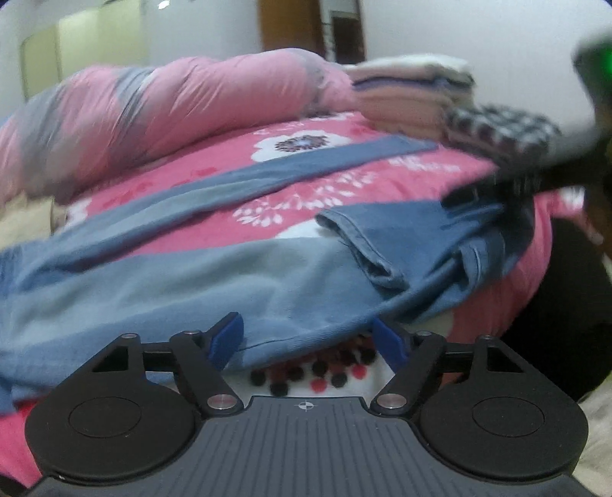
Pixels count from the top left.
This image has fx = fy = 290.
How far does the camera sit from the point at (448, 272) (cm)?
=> 17.4 centimetres
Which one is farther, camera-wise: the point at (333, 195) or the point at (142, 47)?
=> the point at (142, 47)
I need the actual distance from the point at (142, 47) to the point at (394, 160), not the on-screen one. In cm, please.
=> 218.4 centimetres
